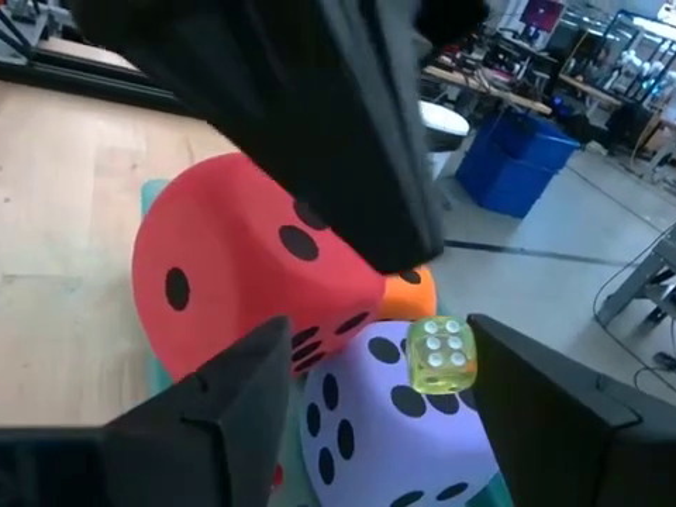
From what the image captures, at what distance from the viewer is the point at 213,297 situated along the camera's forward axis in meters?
0.163

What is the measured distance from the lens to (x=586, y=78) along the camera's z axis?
5124mm

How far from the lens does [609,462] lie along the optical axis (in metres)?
0.058

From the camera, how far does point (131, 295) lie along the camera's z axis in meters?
0.309

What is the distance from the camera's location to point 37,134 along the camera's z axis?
434 mm

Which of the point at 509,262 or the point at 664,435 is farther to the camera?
the point at 509,262

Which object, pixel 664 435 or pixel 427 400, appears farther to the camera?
pixel 427 400

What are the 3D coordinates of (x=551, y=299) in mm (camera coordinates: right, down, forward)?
(1154, 248, 2466)

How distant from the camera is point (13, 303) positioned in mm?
270

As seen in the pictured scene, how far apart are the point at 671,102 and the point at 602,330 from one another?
406.7 centimetres

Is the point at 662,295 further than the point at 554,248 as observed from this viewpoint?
No

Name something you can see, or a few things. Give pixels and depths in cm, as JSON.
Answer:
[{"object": "orange die", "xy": [409, 295], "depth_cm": 27.7}, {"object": "yellow die", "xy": [442, 354], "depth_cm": 10.6}, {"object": "red die", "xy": [240, 283], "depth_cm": 15.6}, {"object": "purple die", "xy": [366, 414], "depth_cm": 20.1}]

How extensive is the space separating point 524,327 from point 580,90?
4.094m

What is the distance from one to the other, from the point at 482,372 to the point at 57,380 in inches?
9.29

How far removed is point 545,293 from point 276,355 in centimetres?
268.8

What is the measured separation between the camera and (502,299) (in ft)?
7.584

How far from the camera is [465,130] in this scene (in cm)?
251.9

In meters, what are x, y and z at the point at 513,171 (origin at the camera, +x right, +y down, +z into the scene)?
(1.220, -0.573, 3.184)
